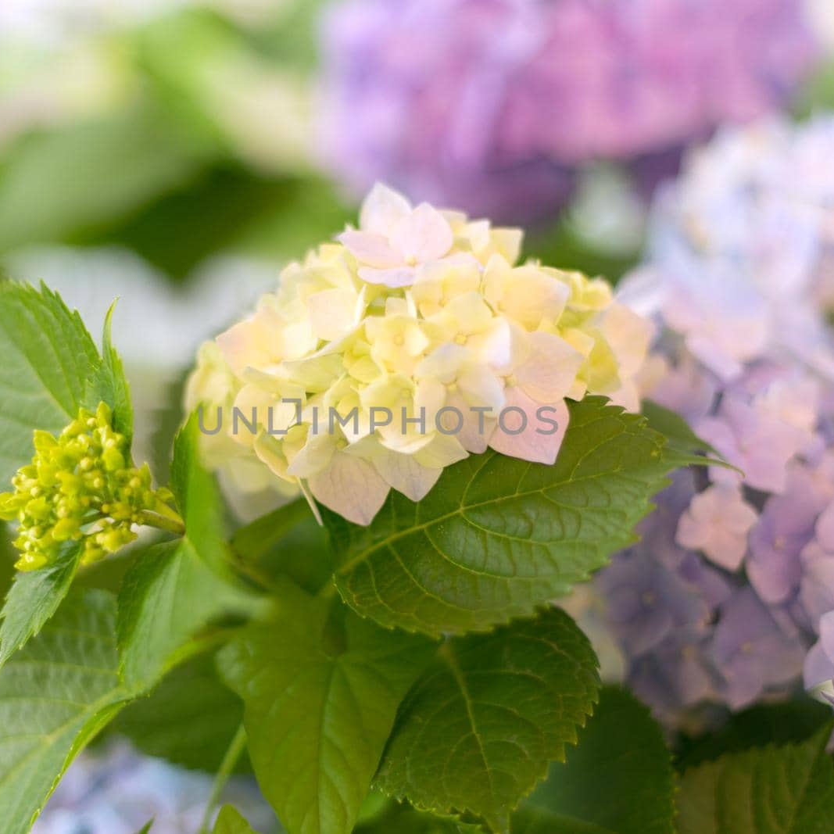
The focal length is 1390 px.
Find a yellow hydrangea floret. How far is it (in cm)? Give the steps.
Location: (406, 359)
Opposite edges: (200, 415), (617, 302)
Size in pixels = √((617 - 200)² + (415 - 302)²) = 432 px
True size ≈ 11.2 cm
Depth = focal length × true size / size in pixels = 1390 × 11.2 / 432 = 36.0 cm
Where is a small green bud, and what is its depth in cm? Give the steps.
Location: (79, 493)
Opposite edges: (1, 518), (147, 468)
Size in pixels = √((147 - 1)² + (518 - 468)²) = 154 px
True size ≈ 3.8 cm
Depth = focal length × true size / size in pixels = 1390 × 3.8 / 154 = 34.3 cm
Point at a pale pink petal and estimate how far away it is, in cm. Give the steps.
Location: (350, 488)
Opposite edges: (319, 473), (383, 504)
Size in pixels = √((383 - 319)² + (504 - 473)²) = 71 px
True size ≈ 1.8 cm
Depth = focal length × true size / size in pixels = 1390 × 1.8 / 71 = 35.2 cm
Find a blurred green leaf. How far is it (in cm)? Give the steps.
Location: (506, 529)
Opposite edges: (345, 599), (675, 452)
Size in pixels = √((675 - 345)² + (599 - 452)²) = 361 px
True size ≈ 9.3 cm
Depth = focal length × true size / size in pixels = 1390 × 9.3 / 361 = 35.8 cm
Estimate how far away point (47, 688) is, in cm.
38.6
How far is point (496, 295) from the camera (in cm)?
36.3
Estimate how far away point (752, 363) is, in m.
0.46
